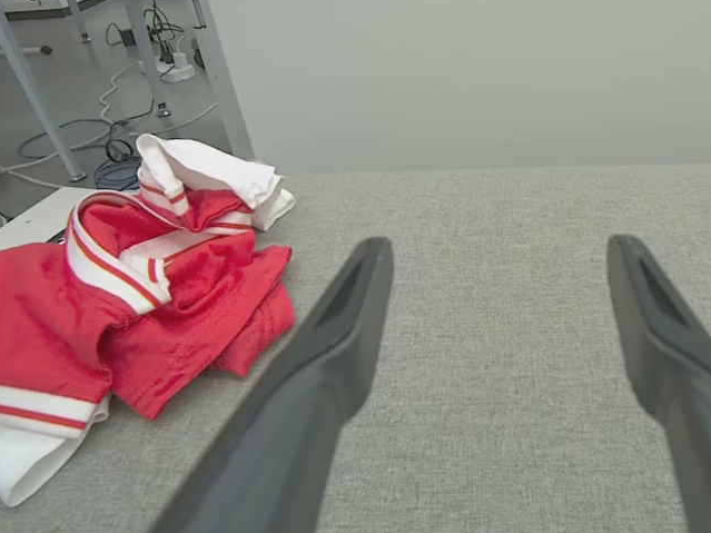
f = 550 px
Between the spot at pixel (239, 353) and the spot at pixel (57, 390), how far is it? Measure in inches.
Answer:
3.1
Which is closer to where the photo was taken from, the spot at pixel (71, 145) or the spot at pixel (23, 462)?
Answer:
spot at pixel (23, 462)
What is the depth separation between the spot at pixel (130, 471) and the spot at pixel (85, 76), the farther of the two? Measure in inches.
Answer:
69.0
